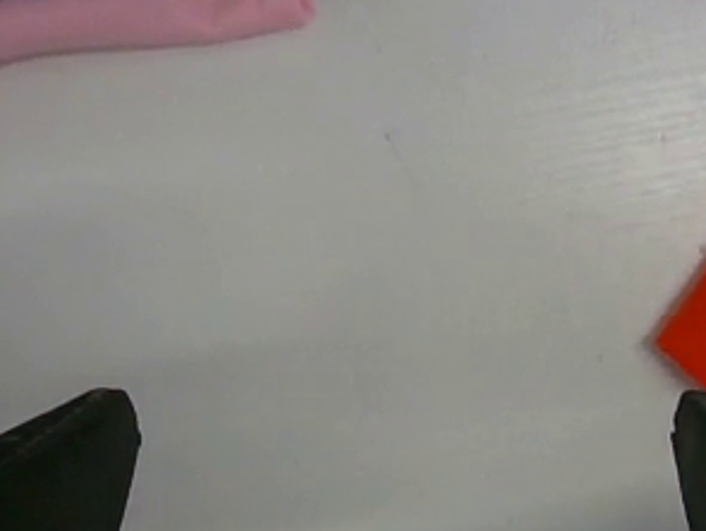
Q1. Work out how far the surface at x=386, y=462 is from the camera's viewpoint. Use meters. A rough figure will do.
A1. About 0.35 m.

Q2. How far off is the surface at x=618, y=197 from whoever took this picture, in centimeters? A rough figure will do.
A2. About 34 cm.

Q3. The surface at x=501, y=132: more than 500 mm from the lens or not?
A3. No.

